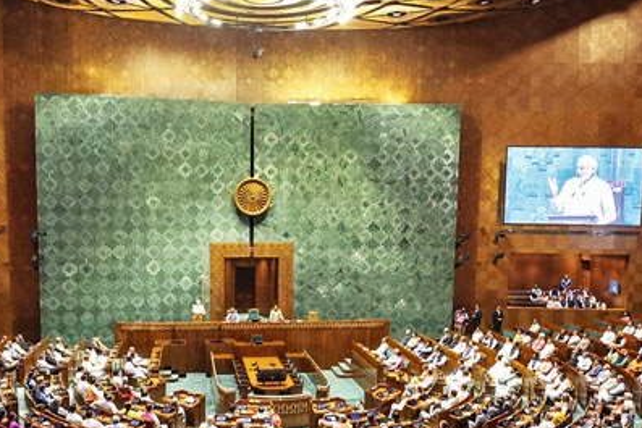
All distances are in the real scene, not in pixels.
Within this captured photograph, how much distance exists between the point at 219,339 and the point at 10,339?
6.33 metres

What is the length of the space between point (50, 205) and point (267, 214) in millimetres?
7291

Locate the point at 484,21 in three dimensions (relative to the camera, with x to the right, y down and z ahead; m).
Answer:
(5.68, -6.65, 26.46)

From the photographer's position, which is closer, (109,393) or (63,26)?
(109,393)

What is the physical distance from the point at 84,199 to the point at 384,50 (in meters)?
12.0

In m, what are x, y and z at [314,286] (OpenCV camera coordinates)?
(-0.28, 2.64, 24.63)

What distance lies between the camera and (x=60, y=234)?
74.8 ft

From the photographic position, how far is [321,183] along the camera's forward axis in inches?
977

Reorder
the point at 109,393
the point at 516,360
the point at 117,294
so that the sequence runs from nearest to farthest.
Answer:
the point at 109,393 < the point at 516,360 < the point at 117,294

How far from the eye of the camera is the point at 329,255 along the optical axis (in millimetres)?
24734

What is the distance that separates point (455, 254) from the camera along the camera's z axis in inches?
1002

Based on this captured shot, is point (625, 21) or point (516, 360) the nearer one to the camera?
point (516, 360)

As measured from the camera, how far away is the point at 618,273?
26.1 metres

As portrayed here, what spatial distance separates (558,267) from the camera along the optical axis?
29.0 metres

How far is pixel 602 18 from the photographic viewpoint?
84.1 ft

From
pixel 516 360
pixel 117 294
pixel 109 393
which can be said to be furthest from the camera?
pixel 117 294

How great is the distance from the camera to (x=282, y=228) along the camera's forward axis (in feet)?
80.7

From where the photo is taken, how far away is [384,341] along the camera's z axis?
69.8 ft

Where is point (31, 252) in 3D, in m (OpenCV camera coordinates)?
(-10.05, 1.37, 23.50)

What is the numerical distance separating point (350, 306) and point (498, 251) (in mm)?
5656

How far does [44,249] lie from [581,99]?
18995 millimetres

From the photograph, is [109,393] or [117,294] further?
[117,294]

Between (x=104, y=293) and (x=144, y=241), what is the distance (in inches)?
88.1
